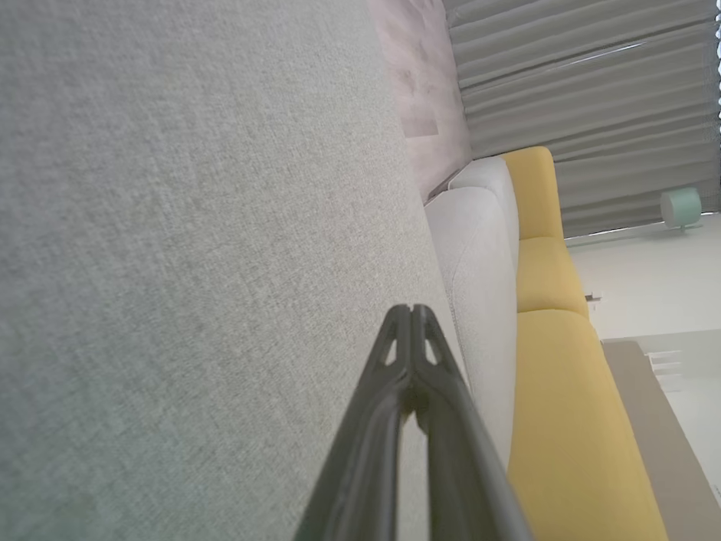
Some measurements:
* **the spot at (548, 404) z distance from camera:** 41.8 inches
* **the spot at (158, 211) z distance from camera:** 5.2 inches
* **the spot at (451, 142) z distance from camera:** 100.3 inches
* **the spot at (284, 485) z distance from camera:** 6.2 inches
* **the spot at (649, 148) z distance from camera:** 114.3 inches
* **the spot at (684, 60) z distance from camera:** 102.8 inches
